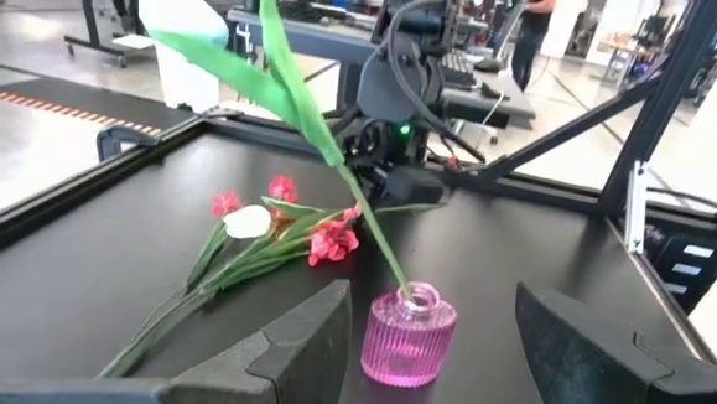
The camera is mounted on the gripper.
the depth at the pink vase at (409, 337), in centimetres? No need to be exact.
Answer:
Estimated at 30 centimetres.
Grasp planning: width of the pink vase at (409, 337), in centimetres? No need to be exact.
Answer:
About 7 centimetres, judging by the image.
